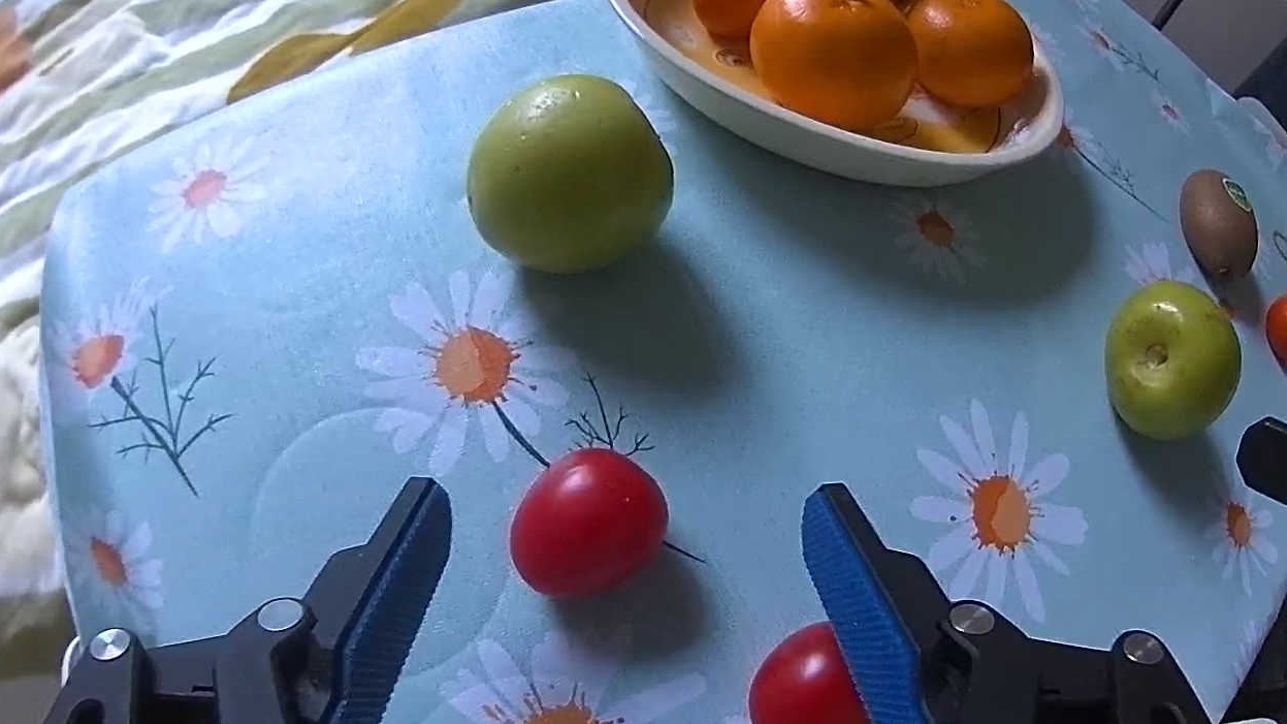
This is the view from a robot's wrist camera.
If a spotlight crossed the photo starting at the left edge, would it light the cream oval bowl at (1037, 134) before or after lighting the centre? After.
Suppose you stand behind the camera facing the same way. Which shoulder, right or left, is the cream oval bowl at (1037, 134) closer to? Right.
